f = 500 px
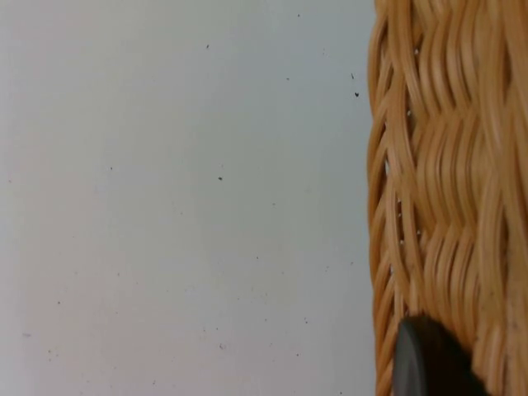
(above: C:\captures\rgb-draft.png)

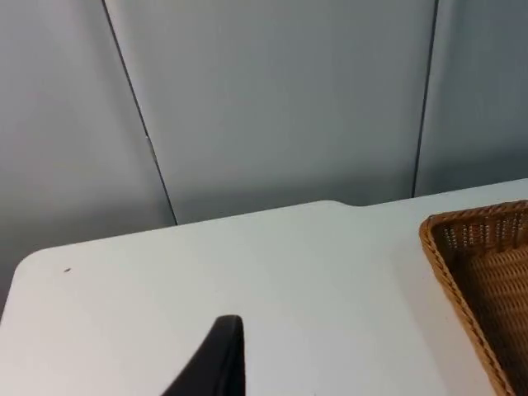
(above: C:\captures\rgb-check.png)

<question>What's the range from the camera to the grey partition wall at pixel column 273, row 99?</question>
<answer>I'd say 0.710 m.</answer>
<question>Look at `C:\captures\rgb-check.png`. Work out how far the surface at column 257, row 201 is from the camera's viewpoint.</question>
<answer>Close to 0.830 m.</answer>
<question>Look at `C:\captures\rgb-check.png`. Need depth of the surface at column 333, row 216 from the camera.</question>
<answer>0.761 m.</answer>
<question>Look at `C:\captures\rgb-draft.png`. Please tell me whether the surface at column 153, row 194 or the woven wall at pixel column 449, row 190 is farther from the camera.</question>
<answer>The surface at column 153, row 194 is more distant.</answer>
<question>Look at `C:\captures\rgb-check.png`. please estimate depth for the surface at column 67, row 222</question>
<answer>Its depth is about 0.821 m.</answer>
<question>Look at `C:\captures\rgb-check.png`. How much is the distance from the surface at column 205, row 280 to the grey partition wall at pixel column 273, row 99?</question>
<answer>My estimate is 0.269 m.</answer>
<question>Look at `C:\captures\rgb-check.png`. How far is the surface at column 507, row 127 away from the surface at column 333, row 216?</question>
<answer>It comes to 0.301 m.</answer>
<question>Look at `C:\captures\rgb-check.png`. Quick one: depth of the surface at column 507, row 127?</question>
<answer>The depth is 0.778 m.</answer>
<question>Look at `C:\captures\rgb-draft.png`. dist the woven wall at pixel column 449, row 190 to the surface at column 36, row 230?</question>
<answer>It's about 0.176 m.</answer>
